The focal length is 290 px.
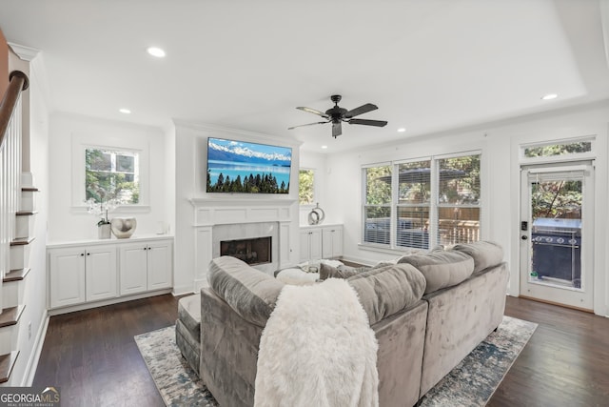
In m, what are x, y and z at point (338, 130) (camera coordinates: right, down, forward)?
(0.40, -0.87, 3.40)

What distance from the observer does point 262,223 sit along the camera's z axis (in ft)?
16.8

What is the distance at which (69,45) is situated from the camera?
225 centimetres

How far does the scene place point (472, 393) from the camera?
208 centimetres

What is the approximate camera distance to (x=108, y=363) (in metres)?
2.46

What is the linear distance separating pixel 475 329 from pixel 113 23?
3.67m

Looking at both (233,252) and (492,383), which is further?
(233,252)

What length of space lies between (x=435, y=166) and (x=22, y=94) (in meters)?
5.36

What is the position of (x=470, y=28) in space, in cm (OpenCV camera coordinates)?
(117, -123, 202)

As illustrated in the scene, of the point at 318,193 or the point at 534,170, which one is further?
the point at 318,193

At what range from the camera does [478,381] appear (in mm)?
2217

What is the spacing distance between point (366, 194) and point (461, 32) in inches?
173

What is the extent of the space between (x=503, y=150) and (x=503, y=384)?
331 centimetres

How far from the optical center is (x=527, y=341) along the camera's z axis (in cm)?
286

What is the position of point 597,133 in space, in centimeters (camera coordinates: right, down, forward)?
(358, -85, 351)

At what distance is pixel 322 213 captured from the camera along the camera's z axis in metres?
6.80

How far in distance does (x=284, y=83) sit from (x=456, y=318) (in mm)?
2629

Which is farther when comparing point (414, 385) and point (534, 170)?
point (534, 170)

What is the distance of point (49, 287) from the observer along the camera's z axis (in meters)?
3.41

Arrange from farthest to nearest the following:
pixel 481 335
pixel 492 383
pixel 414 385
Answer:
pixel 481 335
pixel 492 383
pixel 414 385

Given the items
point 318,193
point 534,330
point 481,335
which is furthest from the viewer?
point 318,193

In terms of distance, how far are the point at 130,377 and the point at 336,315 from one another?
6.58 ft

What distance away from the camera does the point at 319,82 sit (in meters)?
2.91
